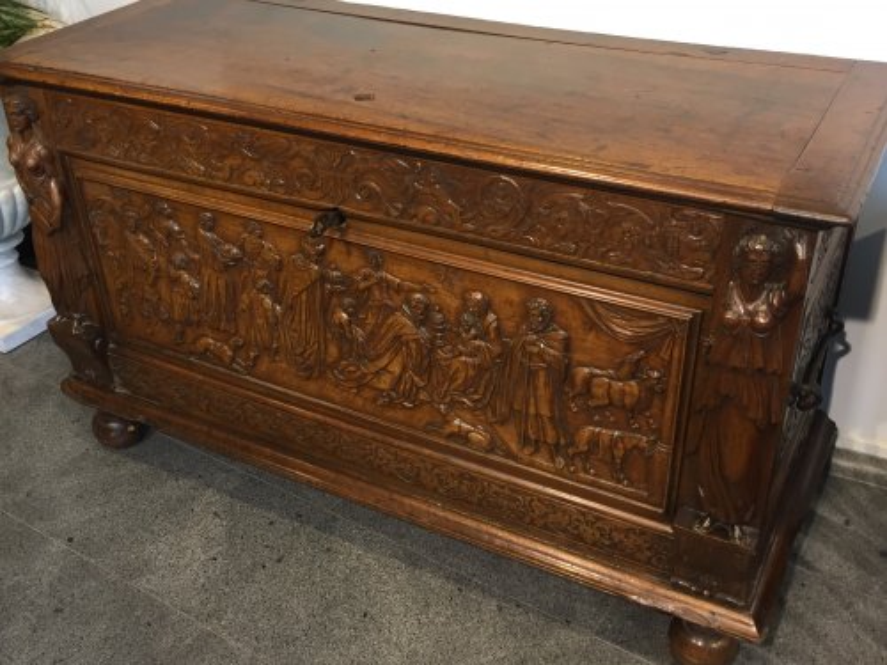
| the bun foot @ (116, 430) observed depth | 3.4 m |
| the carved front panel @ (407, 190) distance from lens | 2.6 m |
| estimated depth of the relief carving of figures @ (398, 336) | 2.8 m |
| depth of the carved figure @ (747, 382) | 2.4 m |
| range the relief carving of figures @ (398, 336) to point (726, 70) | 0.8 m |
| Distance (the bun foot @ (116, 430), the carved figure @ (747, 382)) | 1.5 m |
